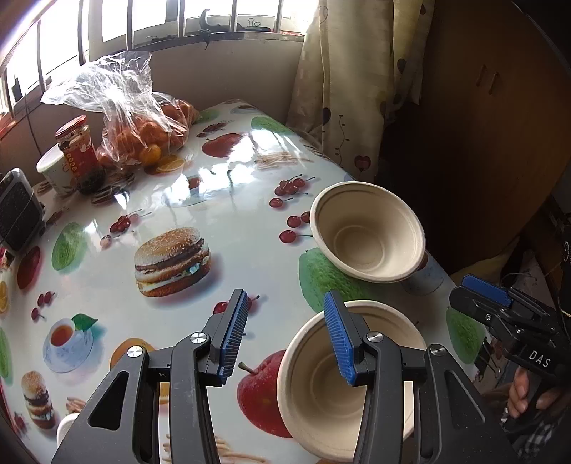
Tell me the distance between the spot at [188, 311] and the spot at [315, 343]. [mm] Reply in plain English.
The actual distance between the spot at [188, 311] and the spot at [315, 343] is close to 125 millimeters.
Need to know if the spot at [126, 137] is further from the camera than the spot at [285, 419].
yep
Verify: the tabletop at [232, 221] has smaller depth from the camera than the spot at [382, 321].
nope
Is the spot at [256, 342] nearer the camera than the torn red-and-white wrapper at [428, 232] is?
I don't see the torn red-and-white wrapper anywhere in the frame.
